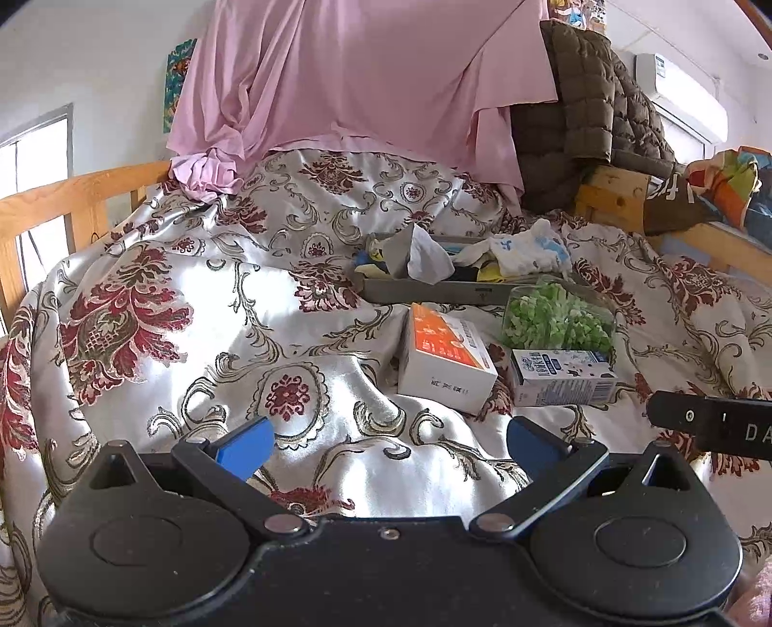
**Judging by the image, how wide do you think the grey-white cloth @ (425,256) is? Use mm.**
79 mm.

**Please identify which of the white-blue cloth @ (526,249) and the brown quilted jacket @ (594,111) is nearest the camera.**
The white-blue cloth.

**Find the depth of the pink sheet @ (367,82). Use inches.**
39.2 in.

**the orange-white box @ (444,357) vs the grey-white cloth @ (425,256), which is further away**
The grey-white cloth.

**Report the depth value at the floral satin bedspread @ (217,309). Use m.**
0.337 m.

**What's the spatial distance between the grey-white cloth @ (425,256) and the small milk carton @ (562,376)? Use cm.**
23.9 cm.

